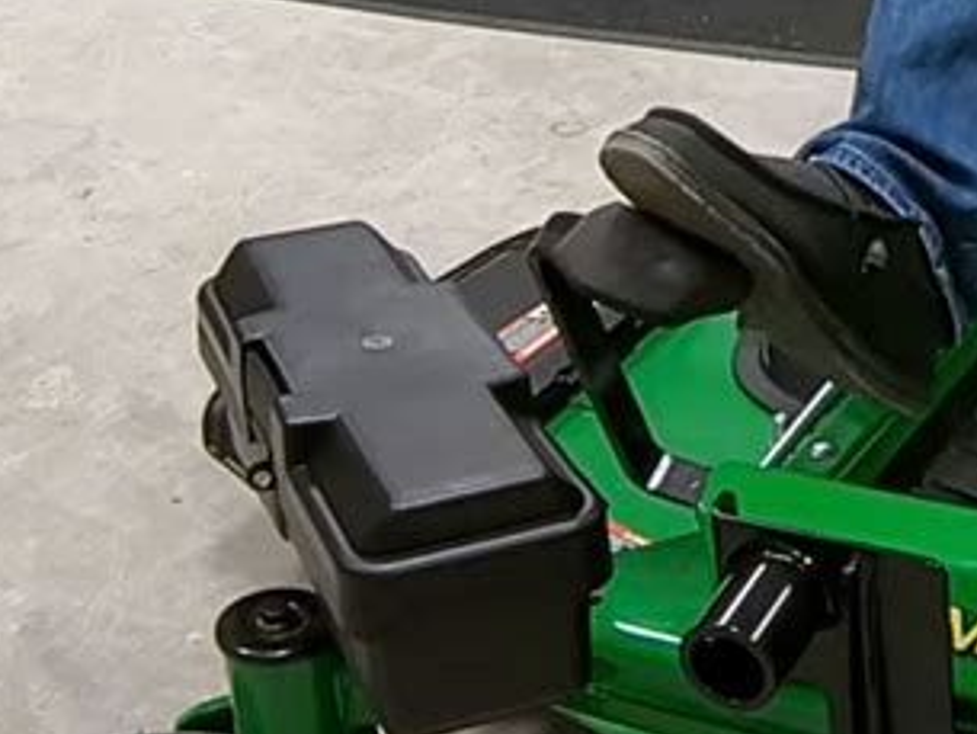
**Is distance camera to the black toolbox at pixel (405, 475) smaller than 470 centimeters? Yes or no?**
yes

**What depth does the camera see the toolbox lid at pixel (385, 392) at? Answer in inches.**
100.7 inches

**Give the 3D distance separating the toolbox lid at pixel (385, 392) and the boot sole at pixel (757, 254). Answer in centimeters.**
33.2 centimeters

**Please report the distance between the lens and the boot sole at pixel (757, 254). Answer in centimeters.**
274.1 centimeters

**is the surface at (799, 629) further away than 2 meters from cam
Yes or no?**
yes

